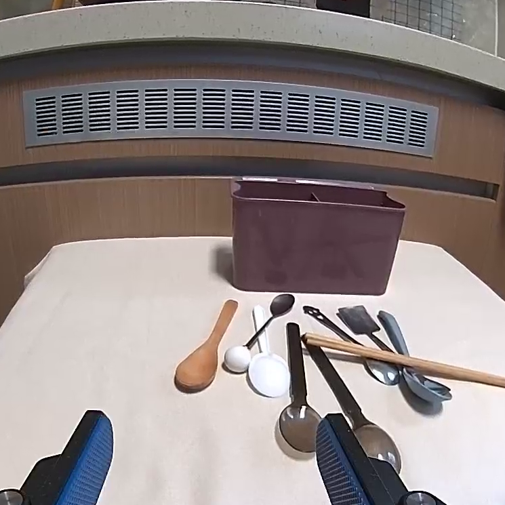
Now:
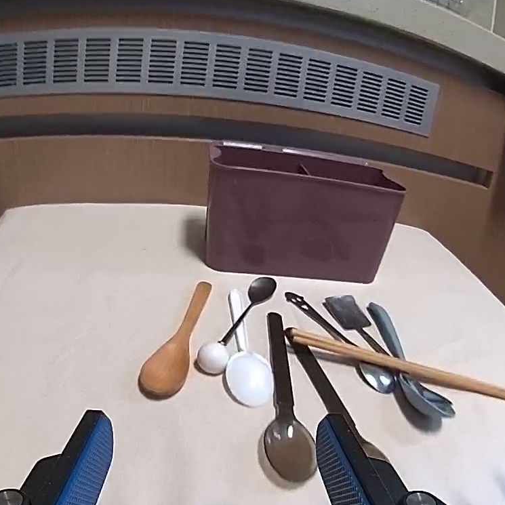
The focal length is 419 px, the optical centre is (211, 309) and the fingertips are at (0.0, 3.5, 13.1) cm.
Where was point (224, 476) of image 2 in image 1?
[246, 454]
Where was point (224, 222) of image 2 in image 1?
[247, 249]
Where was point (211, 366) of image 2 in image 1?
[236, 365]
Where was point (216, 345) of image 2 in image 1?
[240, 348]
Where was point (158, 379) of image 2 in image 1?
[191, 377]
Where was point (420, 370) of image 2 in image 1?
[423, 364]
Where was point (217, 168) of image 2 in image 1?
[237, 201]
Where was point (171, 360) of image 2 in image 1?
[201, 364]
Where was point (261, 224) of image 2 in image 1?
[282, 250]
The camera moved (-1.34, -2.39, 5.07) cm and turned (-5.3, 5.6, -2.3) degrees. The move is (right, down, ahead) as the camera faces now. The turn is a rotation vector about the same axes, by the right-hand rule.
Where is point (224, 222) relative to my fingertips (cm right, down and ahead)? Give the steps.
Match in image 1: (247, 249)
Lens distortion: small
Corrected for the turn = (247, 249) rotated by (5.3, -5.6, 2.3) degrees = (209, 210)
Shift in x = 209 − 224 = -15 px
Pixels from centre = 209 − 211 = -2 px
Depth = (focal length × move right − pixels from centre × move ahead) ÷ shift = (419 × (-1.34) − (-2) × 5.07) ÷ (-15) = (-561.46 − (-10.14)) ÷ (-15) = -551.32 ÷ (-15) = 36.8 cm
Right of the camera = (x − centre x) × depth ÷ focal length = (224 − 211) × 36.8 ÷ 419 = 1.1 cm
Down from the camera = (y − centre y) × depth ÷ focal length = (222 − 309) × 36.8 ÷ 419 = -7.6 cm
From the fingertips = (right, down, depth) − fingertips = (1.1, -7.6, 36.8) − (0.0, 3.5, 13.1) = (1.1, -11.1, 23.7) cm
Would the fingertips close on that exact spot? no
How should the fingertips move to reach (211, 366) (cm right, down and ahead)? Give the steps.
Match in image 1: (236, 365)
Lens distortion: small
Corrected for the turn = (236, 365) rotated by (5.3, -5.6, 2.3) degrees = (193, 326)
Shift in y = 326 − 366 = -40 px
Pixels from centre = 326 − 309 = 17 px
Depth = (focal length × move down − pixels from centre × move ahead) ÷ shift = (419 × (-2.39) − 17 × 5.07) ÷ (-40) = (-1001.41 − 86.19) ÷ (-40) = -1087.6 ÷ (-40) = 27.2 cm
Right of the camera = (x − centre x) × depth ÷ focal length = (211 − 211) × 27.2 ÷ 419 = 0.0 cm
Down from the camera = (y − centre y) × depth ÷ focal length = (366 − 309) × 27.2 ÷ 419 = 3.7 cm
From the fingertips = (right, down, depth) − fingertips = (0.0, 3.7, 27.2) − (0.0, 3.5, 13.1) = (0.0, 0.2, 14.1) cm
Would the fingertips close on that exact spot? no
